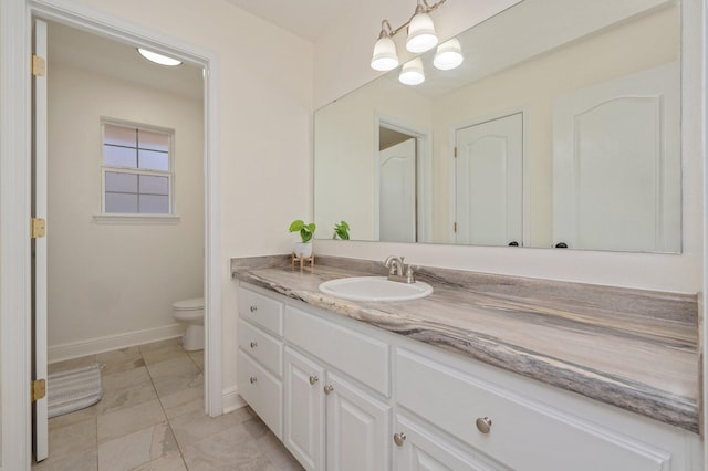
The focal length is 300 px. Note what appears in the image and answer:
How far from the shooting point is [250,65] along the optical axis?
189 cm

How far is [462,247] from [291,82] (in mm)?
1621

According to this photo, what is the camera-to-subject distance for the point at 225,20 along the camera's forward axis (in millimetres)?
1791

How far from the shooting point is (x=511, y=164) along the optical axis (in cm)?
118

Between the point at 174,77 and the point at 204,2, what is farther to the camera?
the point at 174,77

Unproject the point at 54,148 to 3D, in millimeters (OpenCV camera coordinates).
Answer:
(-2403, -697, 2430)

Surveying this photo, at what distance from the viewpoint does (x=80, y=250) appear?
2537 millimetres

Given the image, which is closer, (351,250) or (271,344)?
(271,344)

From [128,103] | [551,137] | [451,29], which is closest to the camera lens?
[551,137]

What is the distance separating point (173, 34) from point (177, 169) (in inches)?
66.7

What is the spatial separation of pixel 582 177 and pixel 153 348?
3.31 meters

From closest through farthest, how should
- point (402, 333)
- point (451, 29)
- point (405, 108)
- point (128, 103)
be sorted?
1. point (402, 333)
2. point (451, 29)
3. point (405, 108)
4. point (128, 103)

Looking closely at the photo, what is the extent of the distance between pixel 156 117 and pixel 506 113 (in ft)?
10.1

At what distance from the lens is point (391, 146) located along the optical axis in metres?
1.65

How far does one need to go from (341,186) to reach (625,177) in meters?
1.42

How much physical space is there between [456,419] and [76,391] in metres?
2.47

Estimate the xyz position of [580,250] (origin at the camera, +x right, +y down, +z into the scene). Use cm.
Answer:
(74, 5, 99)

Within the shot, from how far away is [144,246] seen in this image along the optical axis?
284cm

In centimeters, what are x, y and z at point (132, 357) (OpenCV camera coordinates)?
(-185, 102, 252)

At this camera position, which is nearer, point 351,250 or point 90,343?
point 351,250

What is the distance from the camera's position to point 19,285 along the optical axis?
1288 millimetres

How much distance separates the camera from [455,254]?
134cm

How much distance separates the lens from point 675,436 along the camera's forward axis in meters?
0.45
